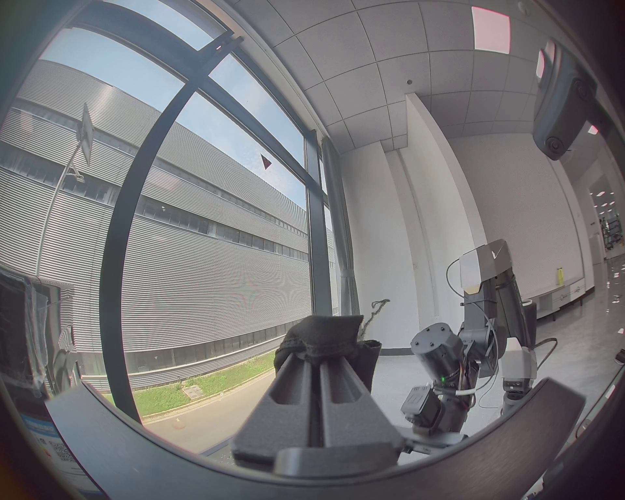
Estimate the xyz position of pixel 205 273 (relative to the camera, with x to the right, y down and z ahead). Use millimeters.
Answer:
(-475, 95, 667)

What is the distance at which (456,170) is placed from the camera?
1.128m

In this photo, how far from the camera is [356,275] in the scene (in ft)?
6.434

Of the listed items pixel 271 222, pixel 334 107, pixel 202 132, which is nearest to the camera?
pixel 202 132

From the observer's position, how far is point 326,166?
1984mm

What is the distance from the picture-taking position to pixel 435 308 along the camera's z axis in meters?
1.761

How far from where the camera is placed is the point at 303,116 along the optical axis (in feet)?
5.932

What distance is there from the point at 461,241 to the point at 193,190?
6.376 ft

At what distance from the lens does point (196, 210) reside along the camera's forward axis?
2.208 feet

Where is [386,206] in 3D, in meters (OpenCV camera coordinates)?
(0.902, -0.573, 2.003)

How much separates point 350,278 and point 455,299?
1.177m

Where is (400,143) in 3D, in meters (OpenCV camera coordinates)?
(1.330, -1.680, 2.203)

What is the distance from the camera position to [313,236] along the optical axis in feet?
5.080

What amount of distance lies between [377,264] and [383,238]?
322 millimetres

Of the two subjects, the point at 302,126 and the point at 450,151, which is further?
the point at 302,126

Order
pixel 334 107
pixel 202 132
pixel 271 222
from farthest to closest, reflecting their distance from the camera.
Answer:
pixel 334 107, pixel 271 222, pixel 202 132

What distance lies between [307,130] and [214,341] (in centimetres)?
240.4

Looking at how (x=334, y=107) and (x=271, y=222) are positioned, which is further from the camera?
(x=334, y=107)

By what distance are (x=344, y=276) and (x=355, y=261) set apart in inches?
15.66

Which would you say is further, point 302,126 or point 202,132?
point 302,126

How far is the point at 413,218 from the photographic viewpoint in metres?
2.015

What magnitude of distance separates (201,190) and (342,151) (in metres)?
2.311

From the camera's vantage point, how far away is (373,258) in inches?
76.13
